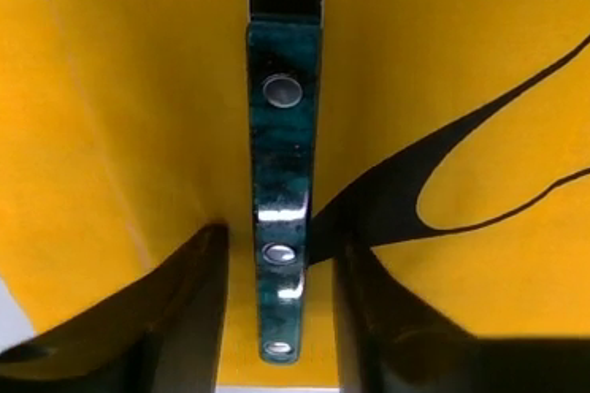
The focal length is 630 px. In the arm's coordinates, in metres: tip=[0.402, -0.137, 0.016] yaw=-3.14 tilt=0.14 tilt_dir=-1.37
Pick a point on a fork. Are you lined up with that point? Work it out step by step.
Fork: pixel (283, 214)
Going straight down, the gripper lands at: (278, 242)
Offset right in the picture ≈ 0.002 m
Offset up in the picture ≈ 0.021 m
Picture right, in the arm's axes = (cos(yaw), sin(yaw)) = (cos(-3.14), sin(-3.14)) = (-1.000, -0.002)
Picture up, in the arm's axes = (-sin(yaw), cos(yaw)) = (0.002, -1.000)
Move = offset right × picture right + offset up × picture up = 0.002 × (-1.000, -0.002) + 0.021 × (0.002, -1.000) = (-0.002, -0.021) m
Goal = tip + move = (0.402, -0.137) + (-0.002, -0.021) = (0.400, -0.158) m
Length of the move = √((-0.002)² + (-0.021)²) = 0.021 m
Lined up (within 0.02 m)? 0.021 ≥ 0.02, so no
